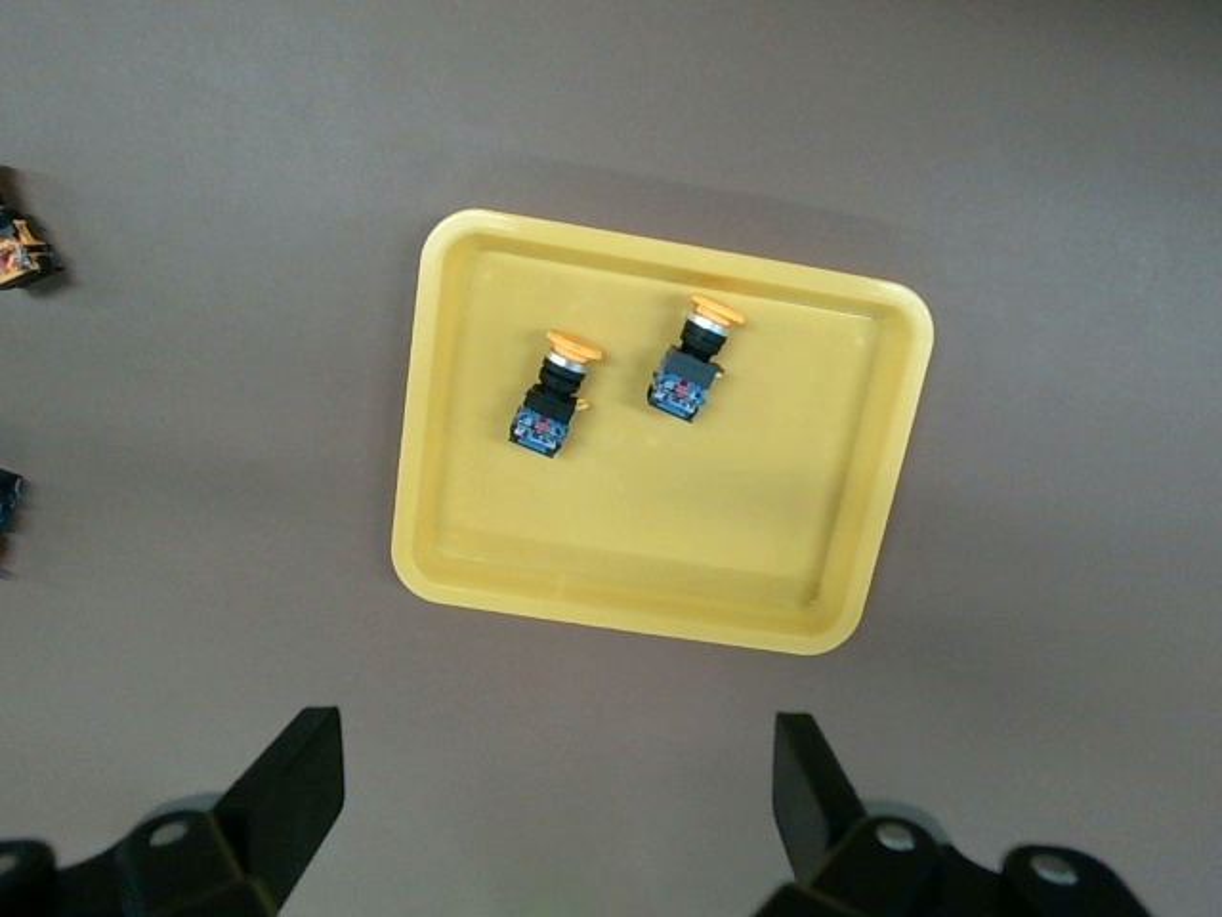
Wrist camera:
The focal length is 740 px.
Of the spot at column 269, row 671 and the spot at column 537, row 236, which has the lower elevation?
spot at column 269, row 671

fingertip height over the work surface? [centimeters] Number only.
36.1

